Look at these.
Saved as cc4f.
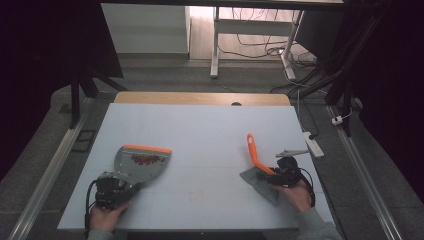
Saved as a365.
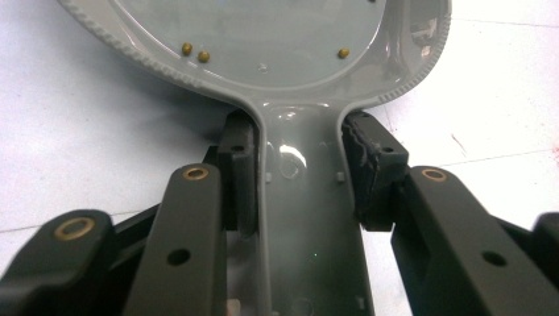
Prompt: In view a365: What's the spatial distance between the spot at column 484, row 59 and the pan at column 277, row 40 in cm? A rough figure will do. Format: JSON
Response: {"estimate_cm": 14}

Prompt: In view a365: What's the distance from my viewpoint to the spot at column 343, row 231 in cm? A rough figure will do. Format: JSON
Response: {"estimate_cm": 8}

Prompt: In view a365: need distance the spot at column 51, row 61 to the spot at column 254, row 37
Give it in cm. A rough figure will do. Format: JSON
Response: {"estimate_cm": 7}

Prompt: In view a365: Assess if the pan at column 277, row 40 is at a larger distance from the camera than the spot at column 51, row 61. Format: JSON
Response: {"estimate": true}

